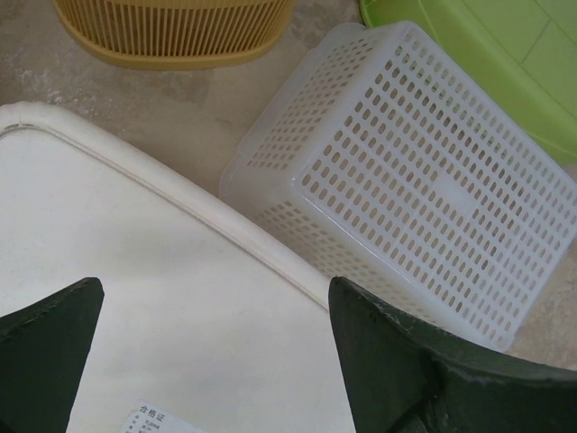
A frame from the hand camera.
Q: Left or right of the claw is the tall yellow-orange bin @ (x=141, y=33)? Reply in plain English.
A: That's left.
